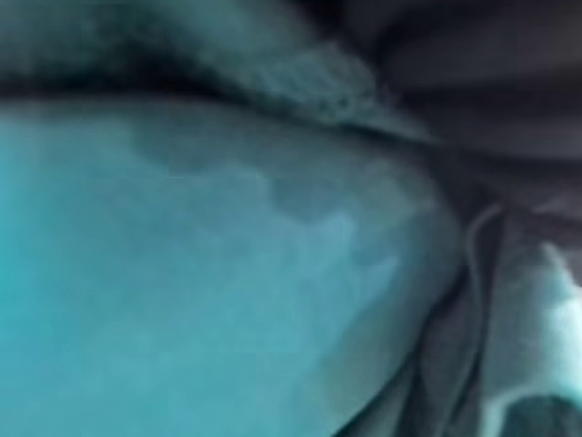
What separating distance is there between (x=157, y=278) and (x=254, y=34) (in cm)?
4.3

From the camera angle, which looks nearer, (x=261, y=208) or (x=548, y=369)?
(x=548, y=369)

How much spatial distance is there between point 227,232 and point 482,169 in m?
0.045

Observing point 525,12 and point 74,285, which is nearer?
point 525,12

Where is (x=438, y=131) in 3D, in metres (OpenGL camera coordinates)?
(0.023, 0.013, -0.062)

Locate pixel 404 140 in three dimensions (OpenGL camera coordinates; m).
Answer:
(0.021, 0.014, -0.077)

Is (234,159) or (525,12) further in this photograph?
(234,159)

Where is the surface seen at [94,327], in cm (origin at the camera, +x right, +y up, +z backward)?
(-3.2, -1.8, -7.2)

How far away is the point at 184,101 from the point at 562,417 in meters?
0.077

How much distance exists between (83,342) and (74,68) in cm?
4.2

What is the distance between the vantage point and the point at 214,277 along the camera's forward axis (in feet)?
0.252

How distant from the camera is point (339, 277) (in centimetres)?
8.1

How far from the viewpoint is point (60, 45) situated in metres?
0.066

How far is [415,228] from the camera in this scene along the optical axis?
83 mm

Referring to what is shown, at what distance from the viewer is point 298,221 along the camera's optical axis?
0.078 meters

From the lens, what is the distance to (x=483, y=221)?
77mm

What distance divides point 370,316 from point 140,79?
5.8cm

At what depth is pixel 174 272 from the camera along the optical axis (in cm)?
7.6

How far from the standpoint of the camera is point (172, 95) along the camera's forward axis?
0.243 feet

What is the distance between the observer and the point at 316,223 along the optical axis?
78 millimetres
